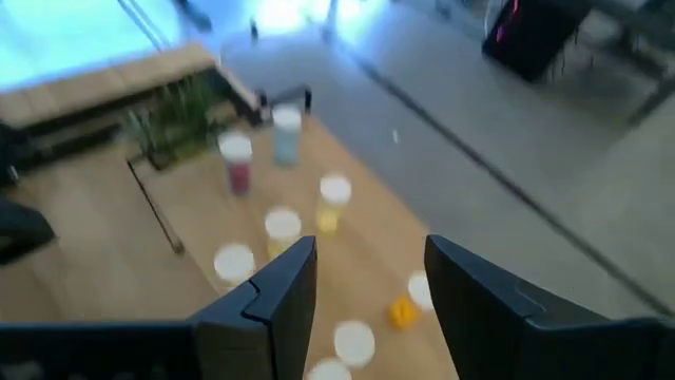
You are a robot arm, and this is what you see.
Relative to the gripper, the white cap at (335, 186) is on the left.
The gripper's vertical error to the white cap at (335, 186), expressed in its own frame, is 4.1 centimetres down.
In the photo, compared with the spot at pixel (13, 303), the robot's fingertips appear higher.
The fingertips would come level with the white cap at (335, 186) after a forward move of 17.2 centimetres.
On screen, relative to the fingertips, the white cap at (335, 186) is higher.
